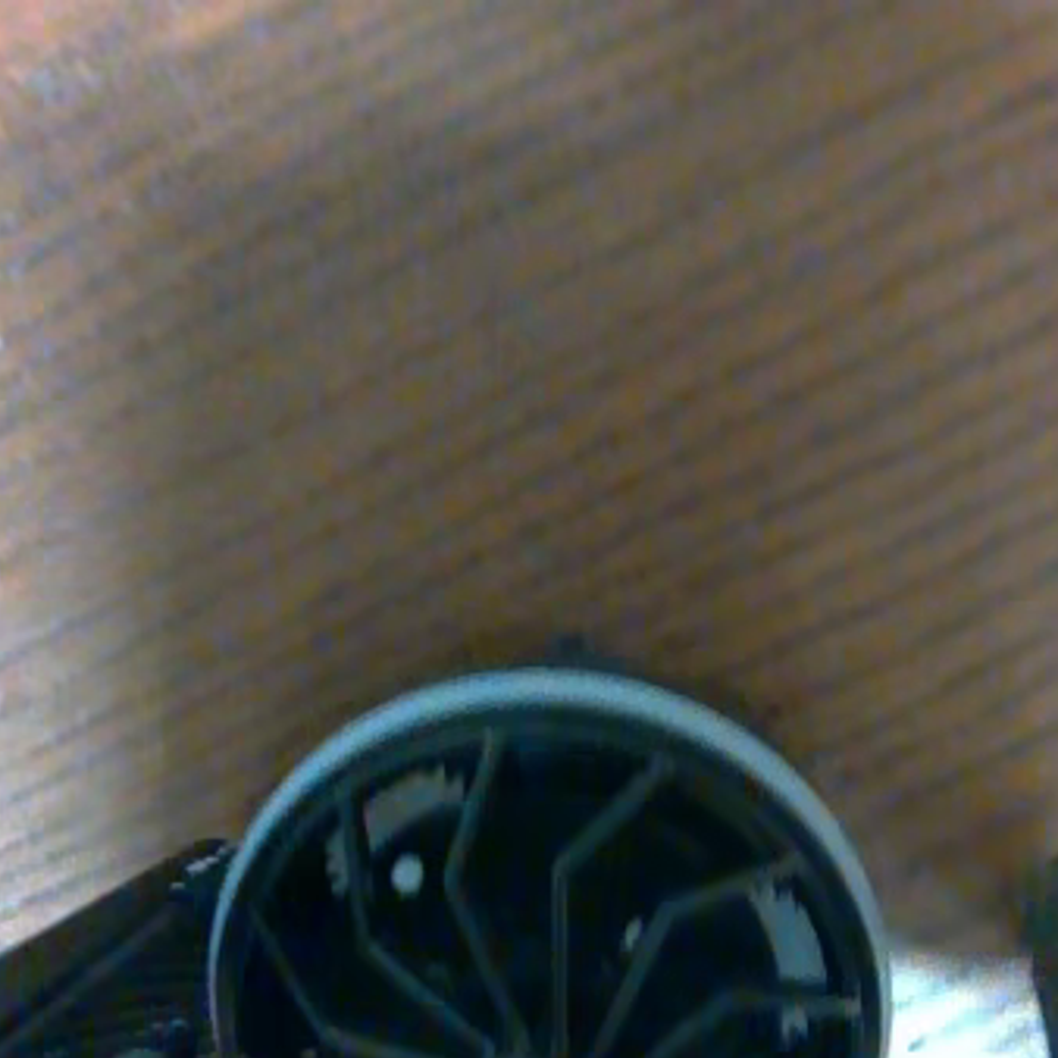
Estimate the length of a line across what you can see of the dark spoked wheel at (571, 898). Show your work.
Real size ≈ 4.8 cm
Edge pixels: (223, 898), (868, 898)
Size in the image = 868 - 223 = 645 px
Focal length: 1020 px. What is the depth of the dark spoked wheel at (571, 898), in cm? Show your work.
Distance from the camera = focal length * real size / size in the image = 1020 * 4.8 / 645 = 7.6 cm
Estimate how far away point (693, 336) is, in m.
0.092
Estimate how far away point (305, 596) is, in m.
0.095
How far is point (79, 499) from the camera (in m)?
0.094
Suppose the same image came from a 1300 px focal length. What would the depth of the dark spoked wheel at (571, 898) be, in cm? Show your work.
Distance from the camera = focal length * real size / size in the image = 1300 * 4.8 / 645 = 9.7 cm
